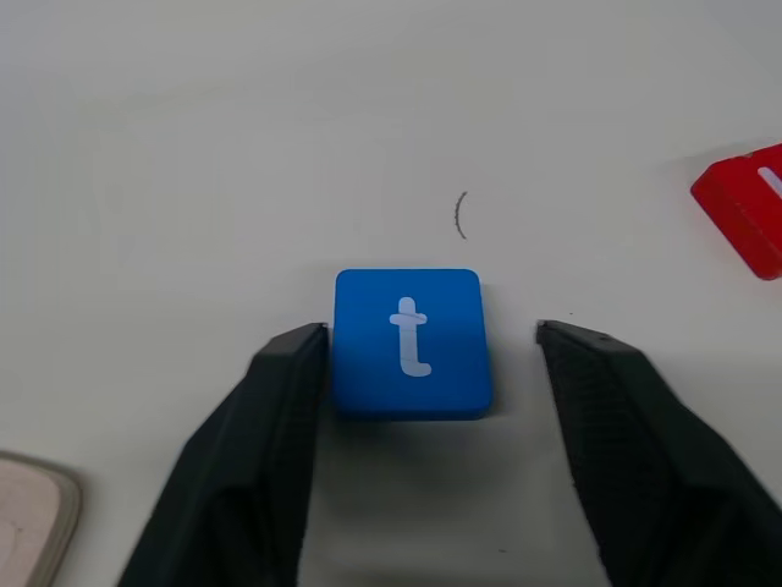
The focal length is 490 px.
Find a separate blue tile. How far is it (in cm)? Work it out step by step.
Pixel: (411, 354)
Endpoints: (332, 344), (486, 344)
Size in pixels = 486 − 332 = 154 px
Physical size ≈ 3.2 cm
Depth = focal length × physical size ÷ size in pixels = 490 × 3.2 ÷ 154 = 10.2 cm
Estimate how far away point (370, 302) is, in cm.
10.7
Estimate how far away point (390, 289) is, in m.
0.108
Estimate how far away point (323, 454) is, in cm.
10.3
